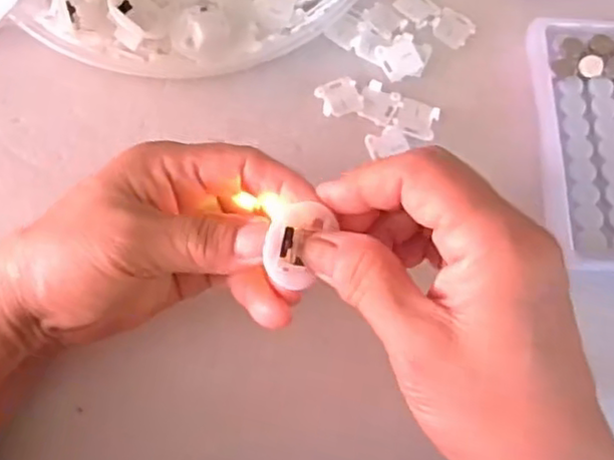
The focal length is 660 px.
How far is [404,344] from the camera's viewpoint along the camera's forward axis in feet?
0.72

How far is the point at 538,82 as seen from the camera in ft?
1.12

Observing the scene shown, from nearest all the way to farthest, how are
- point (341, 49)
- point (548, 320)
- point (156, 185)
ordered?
1. point (548, 320)
2. point (156, 185)
3. point (341, 49)

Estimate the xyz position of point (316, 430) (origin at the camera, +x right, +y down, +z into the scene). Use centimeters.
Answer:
(0.2, 8.7, 31.6)

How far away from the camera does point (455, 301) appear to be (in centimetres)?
22.1

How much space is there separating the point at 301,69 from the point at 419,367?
0.609ft

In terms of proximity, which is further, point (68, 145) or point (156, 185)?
point (68, 145)

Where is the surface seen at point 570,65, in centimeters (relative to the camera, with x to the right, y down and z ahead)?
(13.3, -8.5, 34.2)

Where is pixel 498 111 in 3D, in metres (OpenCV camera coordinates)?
(0.098, -0.063, 0.351)

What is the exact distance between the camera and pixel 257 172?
25.9 cm

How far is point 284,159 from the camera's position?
338 mm

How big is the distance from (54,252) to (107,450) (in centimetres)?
10.3

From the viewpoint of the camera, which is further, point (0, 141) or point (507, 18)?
point (507, 18)

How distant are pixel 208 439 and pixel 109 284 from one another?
0.10 m

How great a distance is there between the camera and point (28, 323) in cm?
26.0

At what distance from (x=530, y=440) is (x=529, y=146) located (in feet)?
0.57

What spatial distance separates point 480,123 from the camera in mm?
349

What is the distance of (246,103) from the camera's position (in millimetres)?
342

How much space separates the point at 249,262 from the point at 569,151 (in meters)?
0.18

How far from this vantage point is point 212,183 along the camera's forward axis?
0.858 feet

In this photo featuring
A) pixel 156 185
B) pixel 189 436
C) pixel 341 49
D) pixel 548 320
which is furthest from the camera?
pixel 341 49

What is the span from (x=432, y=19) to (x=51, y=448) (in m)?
0.28
